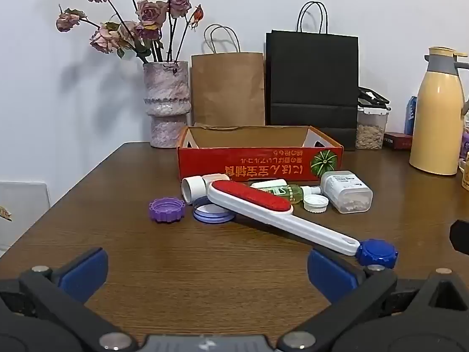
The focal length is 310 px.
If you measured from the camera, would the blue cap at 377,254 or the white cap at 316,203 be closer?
the blue cap
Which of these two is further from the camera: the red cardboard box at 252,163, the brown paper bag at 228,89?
the brown paper bag
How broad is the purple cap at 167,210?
5.6 centimeters
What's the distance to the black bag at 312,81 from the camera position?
80.1 centimeters
